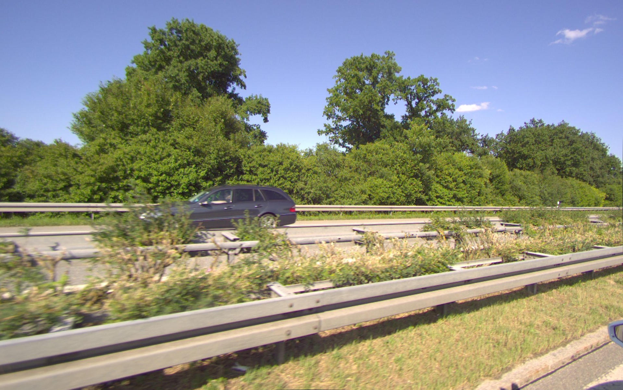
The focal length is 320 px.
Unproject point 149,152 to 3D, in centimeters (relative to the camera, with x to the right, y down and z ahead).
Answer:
(-783, -202, 1517)

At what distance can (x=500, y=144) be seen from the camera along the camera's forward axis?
5874 cm

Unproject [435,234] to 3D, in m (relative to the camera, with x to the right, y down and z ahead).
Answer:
(1.91, 0.56, 5.00)

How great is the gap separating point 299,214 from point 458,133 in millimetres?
42379

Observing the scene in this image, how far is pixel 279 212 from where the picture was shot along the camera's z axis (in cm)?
1018

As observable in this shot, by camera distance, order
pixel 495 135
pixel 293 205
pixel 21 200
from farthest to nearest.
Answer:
pixel 495 135
pixel 21 200
pixel 293 205

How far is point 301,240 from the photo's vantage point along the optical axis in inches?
156

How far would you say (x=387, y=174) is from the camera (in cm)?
2365

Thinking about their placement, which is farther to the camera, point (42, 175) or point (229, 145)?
point (229, 145)

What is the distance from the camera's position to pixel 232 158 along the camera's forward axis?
1801 cm

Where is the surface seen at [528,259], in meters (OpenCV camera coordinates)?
(2.56, 0.72, 3.81)

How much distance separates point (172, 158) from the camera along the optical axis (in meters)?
15.7

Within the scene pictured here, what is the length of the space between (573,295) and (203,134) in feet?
55.3

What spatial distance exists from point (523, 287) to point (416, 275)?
7.80 ft

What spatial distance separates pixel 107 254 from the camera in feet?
8.82

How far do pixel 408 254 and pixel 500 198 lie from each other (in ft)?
111

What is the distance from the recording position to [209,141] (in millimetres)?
17177

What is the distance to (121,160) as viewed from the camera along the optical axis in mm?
14631

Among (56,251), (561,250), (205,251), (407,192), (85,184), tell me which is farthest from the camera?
(407,192)

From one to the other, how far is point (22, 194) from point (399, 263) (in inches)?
677

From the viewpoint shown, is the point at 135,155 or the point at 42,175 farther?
the point at 135,155

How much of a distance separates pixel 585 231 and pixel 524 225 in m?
1.03
